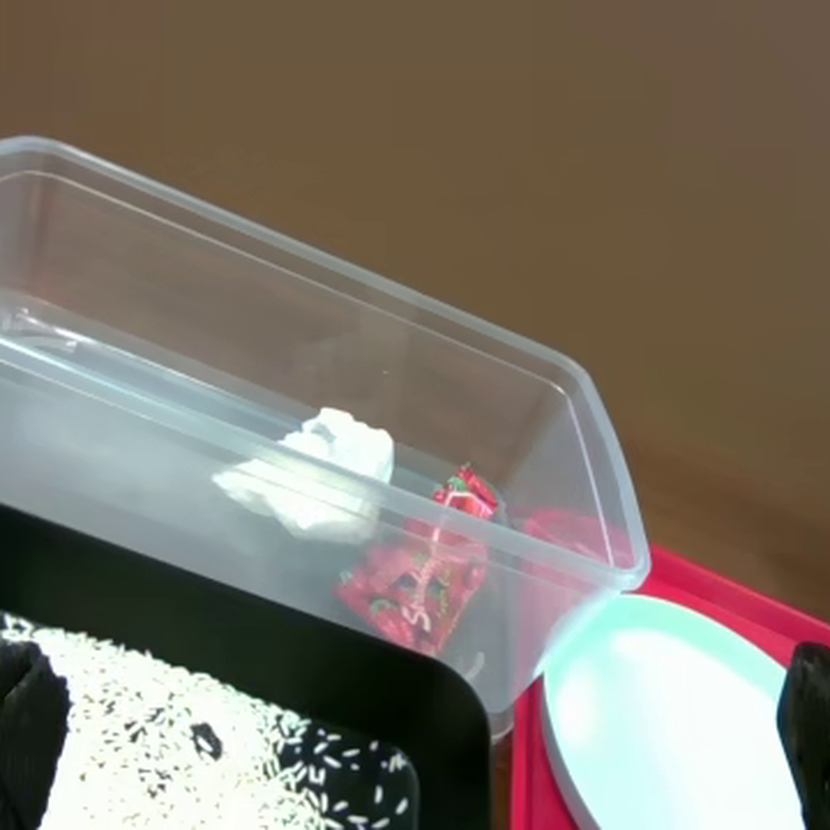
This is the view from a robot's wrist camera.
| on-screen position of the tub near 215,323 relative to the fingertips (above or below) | above |
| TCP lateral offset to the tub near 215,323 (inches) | left 5 |
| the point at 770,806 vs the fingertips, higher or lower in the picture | lower |
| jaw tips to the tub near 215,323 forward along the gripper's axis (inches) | 13 |
